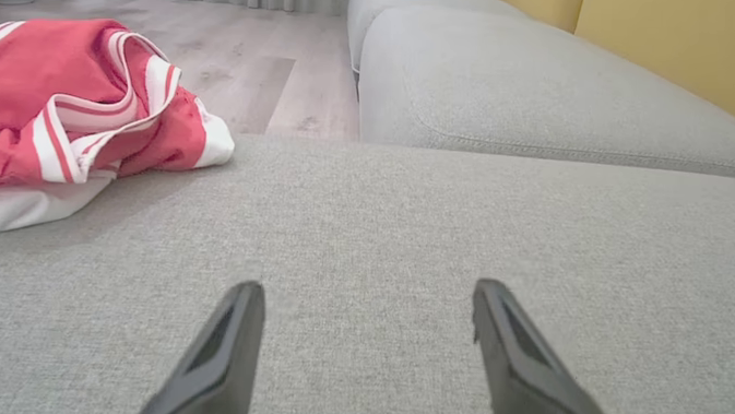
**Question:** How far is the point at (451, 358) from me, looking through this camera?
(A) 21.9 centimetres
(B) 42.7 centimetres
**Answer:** (A)

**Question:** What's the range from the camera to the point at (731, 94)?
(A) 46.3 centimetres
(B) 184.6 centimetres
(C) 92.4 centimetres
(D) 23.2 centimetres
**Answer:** (C)

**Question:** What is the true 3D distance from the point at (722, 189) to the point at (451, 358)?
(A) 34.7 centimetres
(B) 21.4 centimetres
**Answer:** (A)

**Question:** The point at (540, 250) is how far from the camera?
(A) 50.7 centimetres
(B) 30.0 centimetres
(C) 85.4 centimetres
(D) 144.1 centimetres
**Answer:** (B)

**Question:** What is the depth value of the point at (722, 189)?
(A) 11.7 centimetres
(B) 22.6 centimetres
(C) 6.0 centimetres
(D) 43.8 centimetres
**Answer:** (D)

